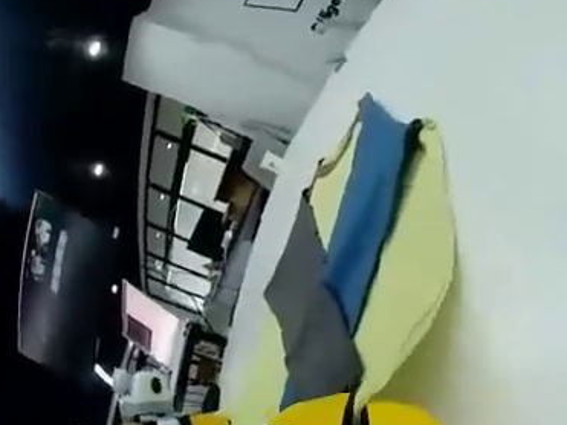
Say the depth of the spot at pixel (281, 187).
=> 72.0 cm
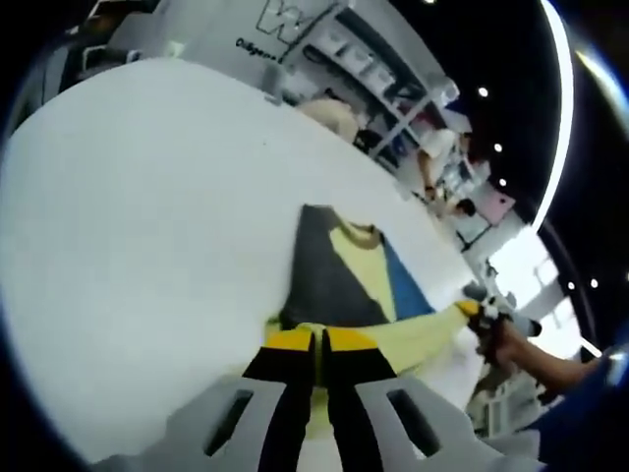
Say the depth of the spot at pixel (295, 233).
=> 24.7 cm
